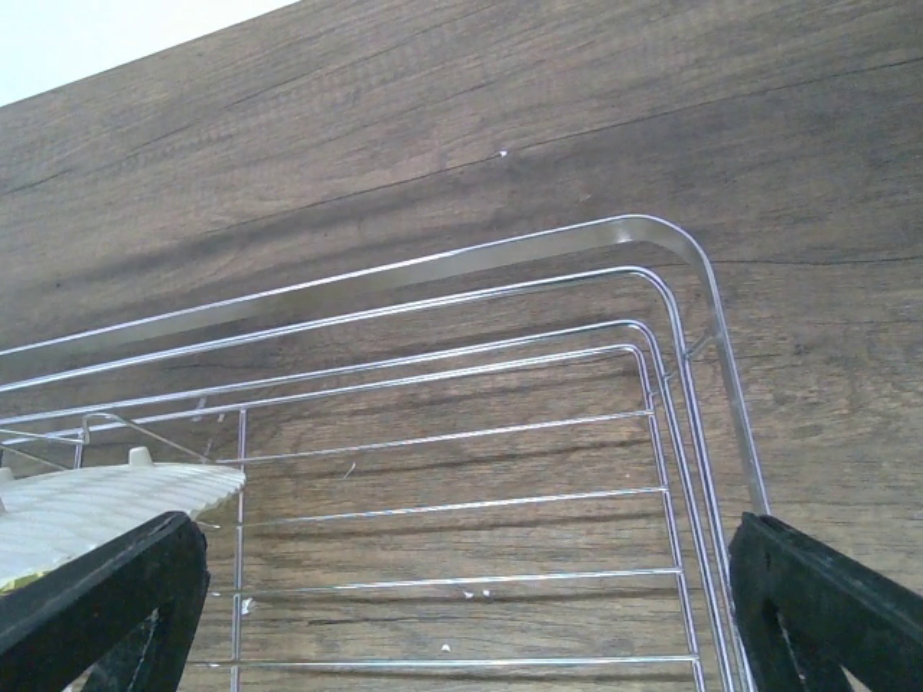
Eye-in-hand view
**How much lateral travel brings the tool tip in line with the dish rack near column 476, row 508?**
My estimate is 0.2 in right.

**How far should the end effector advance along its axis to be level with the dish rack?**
It's 5.3 in.

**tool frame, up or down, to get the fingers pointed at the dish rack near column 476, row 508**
The gripper should go down.

